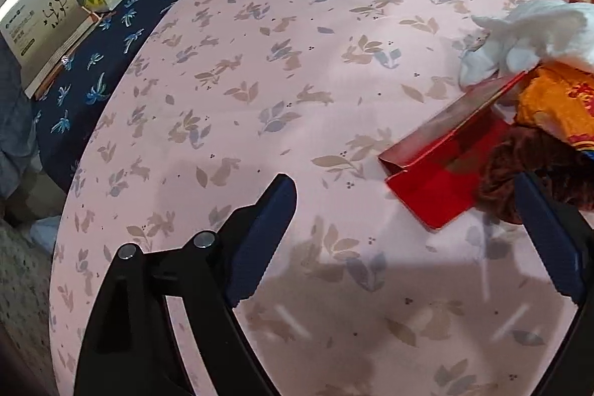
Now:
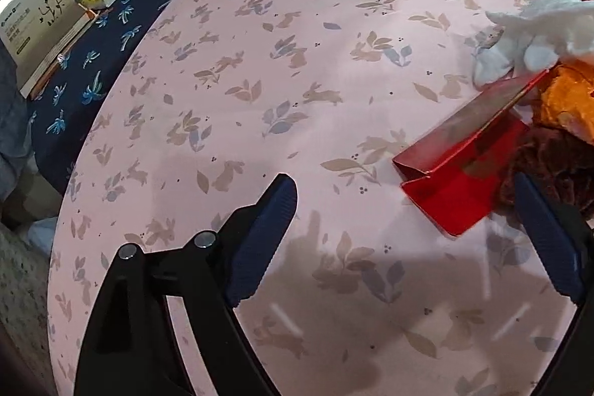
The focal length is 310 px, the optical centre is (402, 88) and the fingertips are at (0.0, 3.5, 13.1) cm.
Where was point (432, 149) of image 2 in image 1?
[414, 146]
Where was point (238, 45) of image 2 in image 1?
[237, 49]
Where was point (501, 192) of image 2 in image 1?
[479, 188]
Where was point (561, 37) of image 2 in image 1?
[541, 39]
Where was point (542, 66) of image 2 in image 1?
[523, 68]
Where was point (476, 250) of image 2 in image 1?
[457, 243]
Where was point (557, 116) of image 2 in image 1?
[532, 115]
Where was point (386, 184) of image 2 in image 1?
[372, 180]
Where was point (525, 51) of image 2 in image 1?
[508, 53]
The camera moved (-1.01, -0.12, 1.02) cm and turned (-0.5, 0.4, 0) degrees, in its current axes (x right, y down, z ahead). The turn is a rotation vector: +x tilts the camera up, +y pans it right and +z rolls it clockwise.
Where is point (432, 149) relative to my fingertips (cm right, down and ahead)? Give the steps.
Match in image 1: (414, 146)
Lens distortion: small
With the camera's turn undone = (414, 146) rotated by (0.5, -0.4, 0) degrees = (412, 143)
Disparity in x = 412 - 432 = -20 px
Pixels from centre = 412 - 402 = 10 px
Depth = (focal length * move right - pixels from centre * move ahead) / disparity = (310 * (-1.01) - 10 * 1.02) / (-20) = (-313.1 - 10.2) / (-20) = -323.3 / (-20) = 16.2 cm
Right of the camera = (x - centre x) * depth / focal length = (432 - 402) * 16.2 / 310 = 1.6 cm
Down from the camera = (y - centre y) * depth / focal length = (149 - 88) * 16.2 / 310 = 3.2 cm
From the fingertips = (right, down, depth) - fingertips = (1.6, 3.2, 16.2) - (0.0, 3.5, 13.1) = (1.6, -0.3, 3.1) cm
Between the fingers? no
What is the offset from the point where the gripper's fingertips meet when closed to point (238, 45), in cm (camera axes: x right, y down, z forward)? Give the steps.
Match in image 1: (237, 49)
Lens distortion: too large to triangulate
Estimated depth ≈ 25.1 cm
Right of the camera ≈ -14.9 cm
Down from the camera ≈ -3.8 cm
From the fingertips = (right, down, depth) - fingertips = (-14.9, -3.8, 25.1) - (0.0, 3.5, 13.1) = (-14.9, -7.3, 12.0) cm
Between the fingers? no
